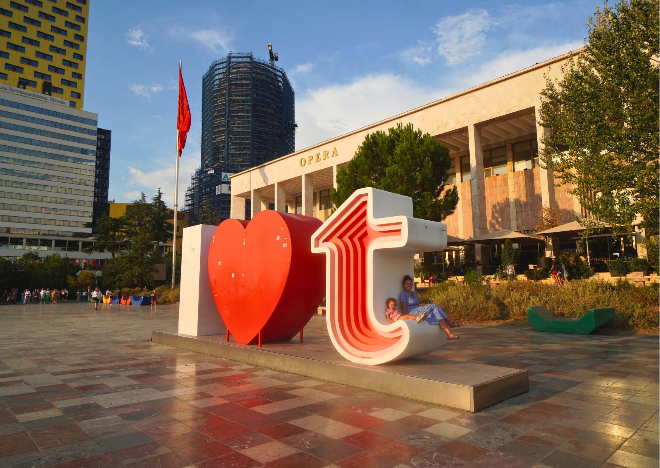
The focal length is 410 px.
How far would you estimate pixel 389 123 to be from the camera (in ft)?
102

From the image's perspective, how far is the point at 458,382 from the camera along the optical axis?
4.96 metres

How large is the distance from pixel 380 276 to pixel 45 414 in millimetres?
4666

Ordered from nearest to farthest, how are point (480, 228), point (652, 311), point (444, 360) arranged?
1. point (444, 360)
2. point (652, 311)
3. point (480, 228)

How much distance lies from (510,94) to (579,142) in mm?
12921

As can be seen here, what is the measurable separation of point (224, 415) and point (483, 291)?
529 inches

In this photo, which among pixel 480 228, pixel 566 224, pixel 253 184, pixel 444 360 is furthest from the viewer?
pixel 253 184

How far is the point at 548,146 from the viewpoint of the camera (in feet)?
54.1

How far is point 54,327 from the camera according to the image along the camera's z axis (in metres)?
15.6

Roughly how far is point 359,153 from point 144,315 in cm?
1493

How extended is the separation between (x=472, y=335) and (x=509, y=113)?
1796 centimetres

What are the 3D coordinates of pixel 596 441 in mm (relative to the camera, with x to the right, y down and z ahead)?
(2482, 1933, 3842)

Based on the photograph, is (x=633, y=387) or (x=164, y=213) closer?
(x=633, y=387)

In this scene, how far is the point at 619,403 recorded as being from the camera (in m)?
5.07

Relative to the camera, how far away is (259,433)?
13.5 ft

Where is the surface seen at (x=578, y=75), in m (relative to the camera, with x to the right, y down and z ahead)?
(8.64, -5.52, 14.33)

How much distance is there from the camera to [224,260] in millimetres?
9406

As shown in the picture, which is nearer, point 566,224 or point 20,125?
point 566,224

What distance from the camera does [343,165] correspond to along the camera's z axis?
1366 inches

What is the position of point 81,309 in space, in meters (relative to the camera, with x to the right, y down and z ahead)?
(-17.28, 5.23, 28.66)

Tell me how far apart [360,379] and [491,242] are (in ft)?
65.2

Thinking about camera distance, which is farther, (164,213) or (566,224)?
(164,213)

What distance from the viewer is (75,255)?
74500 millimetres
